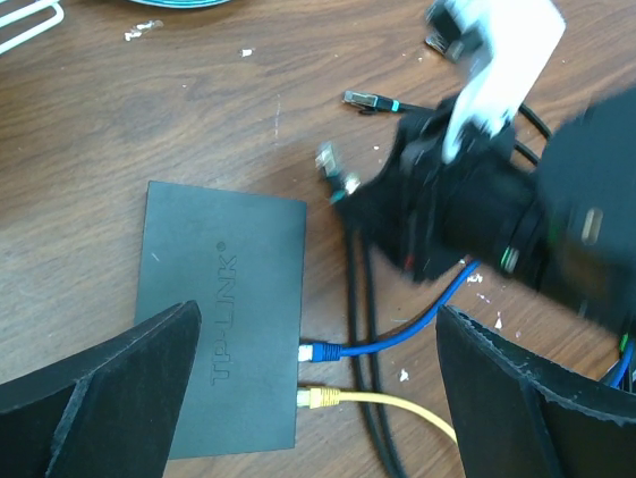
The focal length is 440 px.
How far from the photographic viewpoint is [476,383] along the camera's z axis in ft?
0.336

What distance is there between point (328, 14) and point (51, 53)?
0.198 meters

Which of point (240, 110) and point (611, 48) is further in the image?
point (611, 48)

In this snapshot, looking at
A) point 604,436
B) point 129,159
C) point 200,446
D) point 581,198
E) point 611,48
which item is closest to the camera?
point 604,436

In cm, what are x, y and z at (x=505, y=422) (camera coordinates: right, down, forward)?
(3.7, 3.7, 8.6)

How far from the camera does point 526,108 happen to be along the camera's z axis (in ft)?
1.356

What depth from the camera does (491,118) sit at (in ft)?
0.706

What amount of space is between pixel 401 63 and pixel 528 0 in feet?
0.622

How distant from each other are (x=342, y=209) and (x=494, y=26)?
0.165 m

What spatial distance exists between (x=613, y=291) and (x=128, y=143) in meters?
0.274

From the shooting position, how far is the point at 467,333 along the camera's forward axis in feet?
0.366

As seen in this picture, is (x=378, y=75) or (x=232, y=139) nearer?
(x=232, y=139)

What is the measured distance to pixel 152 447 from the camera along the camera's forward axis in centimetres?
11.2

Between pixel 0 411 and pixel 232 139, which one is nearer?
pixel 0 411

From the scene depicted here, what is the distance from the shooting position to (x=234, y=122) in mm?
313

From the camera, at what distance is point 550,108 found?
0.432m

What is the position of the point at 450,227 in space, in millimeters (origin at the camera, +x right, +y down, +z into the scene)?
(69, -6, 225)

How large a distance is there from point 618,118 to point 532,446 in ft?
0.349

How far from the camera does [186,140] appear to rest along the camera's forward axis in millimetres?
299

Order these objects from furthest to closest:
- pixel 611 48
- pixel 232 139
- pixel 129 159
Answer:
1. pixel 611 48
2. pixel 232 139
3. pixel 129 159

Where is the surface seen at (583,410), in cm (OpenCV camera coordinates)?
(4.0, 2.6, 6.3)

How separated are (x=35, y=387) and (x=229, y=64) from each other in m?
0.279

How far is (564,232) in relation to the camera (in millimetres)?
130
